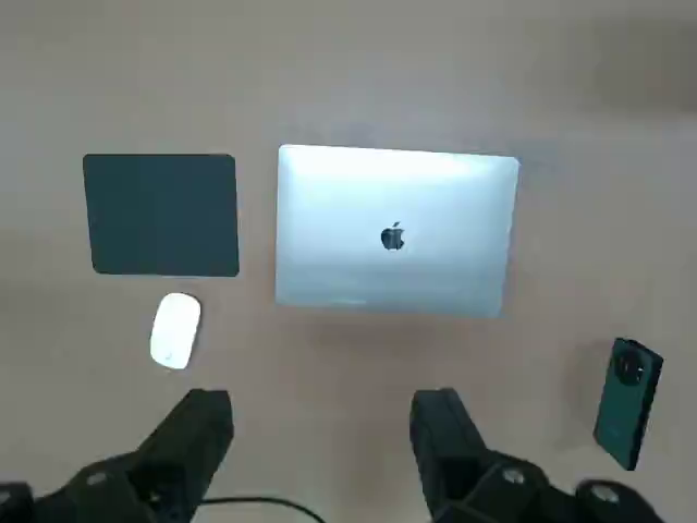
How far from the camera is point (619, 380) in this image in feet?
1.846

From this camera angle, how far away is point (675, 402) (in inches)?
23.14

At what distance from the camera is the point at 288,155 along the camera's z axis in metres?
0.543

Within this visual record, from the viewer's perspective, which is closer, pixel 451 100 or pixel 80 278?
pixel 451 100

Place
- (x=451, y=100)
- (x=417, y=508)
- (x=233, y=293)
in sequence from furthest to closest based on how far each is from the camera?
(x=417, y=508) > (x=233, y=293) > (x=451, y=100)

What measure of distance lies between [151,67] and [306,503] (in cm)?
65.8

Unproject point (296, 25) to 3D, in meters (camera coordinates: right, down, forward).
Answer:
(-0.069, -0.300, 0.522)

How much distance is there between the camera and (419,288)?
0.566 m

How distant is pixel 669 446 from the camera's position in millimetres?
600

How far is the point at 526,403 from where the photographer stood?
23.54 inches

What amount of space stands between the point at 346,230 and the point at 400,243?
0.237 feet

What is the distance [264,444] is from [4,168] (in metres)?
0.529

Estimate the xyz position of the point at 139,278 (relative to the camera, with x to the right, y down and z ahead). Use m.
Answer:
(-0.297, 0.017, 0.588)

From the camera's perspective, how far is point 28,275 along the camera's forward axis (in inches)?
23.44

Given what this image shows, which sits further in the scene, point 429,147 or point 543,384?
point 543,384

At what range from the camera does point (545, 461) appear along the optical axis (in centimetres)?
61.3

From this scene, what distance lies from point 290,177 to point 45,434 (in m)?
0.548

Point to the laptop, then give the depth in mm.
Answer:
[398, 231], 553 mm
